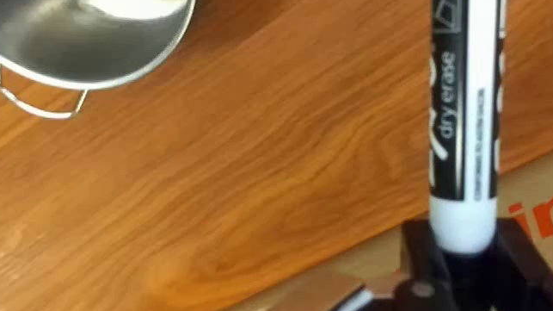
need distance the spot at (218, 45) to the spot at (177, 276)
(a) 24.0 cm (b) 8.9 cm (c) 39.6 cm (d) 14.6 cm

d

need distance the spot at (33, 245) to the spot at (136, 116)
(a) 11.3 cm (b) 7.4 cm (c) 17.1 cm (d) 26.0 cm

a

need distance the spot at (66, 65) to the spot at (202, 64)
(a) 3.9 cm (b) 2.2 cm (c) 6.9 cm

c

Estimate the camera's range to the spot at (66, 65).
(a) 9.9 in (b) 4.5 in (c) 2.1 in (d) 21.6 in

a

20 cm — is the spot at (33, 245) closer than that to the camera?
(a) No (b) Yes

a

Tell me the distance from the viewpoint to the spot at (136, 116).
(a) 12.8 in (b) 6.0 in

a

